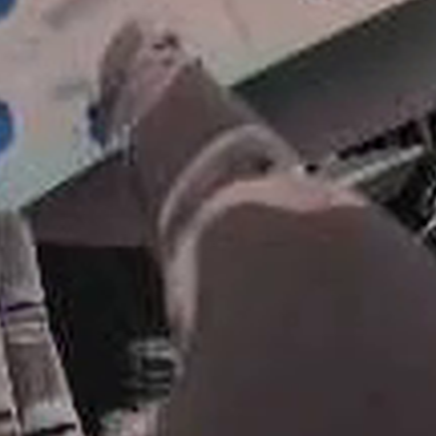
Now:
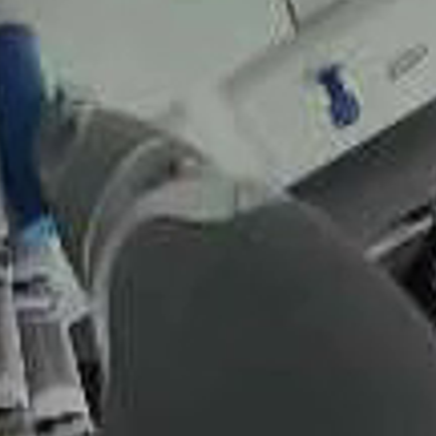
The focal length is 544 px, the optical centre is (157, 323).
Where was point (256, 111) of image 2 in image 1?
out of view
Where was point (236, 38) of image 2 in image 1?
out of view
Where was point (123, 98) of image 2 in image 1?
out of view
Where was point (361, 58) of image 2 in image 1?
out of view
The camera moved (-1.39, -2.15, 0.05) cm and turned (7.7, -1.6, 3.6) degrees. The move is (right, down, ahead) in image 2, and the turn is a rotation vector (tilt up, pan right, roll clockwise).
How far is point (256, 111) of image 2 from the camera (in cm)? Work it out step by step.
In image 1: out of view, so can't triangulate
Estimated depth ≈ 22.8 cm
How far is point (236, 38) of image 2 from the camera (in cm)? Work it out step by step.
In image 1: out of view, so can't triangulate
Estimated depth ≈ 18.0 cm
